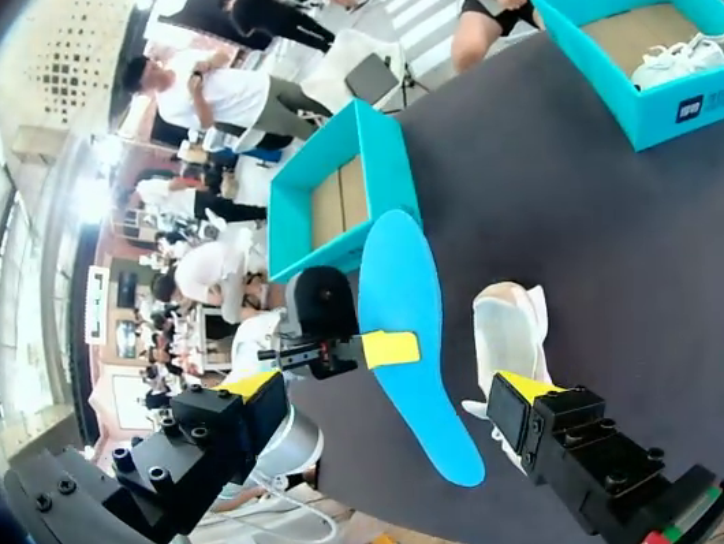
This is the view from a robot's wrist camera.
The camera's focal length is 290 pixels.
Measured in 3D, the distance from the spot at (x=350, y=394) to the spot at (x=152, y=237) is 6111 mm.
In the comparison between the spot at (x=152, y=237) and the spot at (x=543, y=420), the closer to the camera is the spot at (x=543, y=420).
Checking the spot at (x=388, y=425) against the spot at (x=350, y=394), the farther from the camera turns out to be the spot at (x=350, y=394).
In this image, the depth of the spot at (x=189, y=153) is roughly 4039 mm.
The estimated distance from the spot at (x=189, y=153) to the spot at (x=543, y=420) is 5444 mm.
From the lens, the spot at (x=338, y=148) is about 663 mm away.
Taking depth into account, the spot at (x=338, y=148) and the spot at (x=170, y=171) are 6094 mm apart.
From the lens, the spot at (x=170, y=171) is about 4844 mm away.
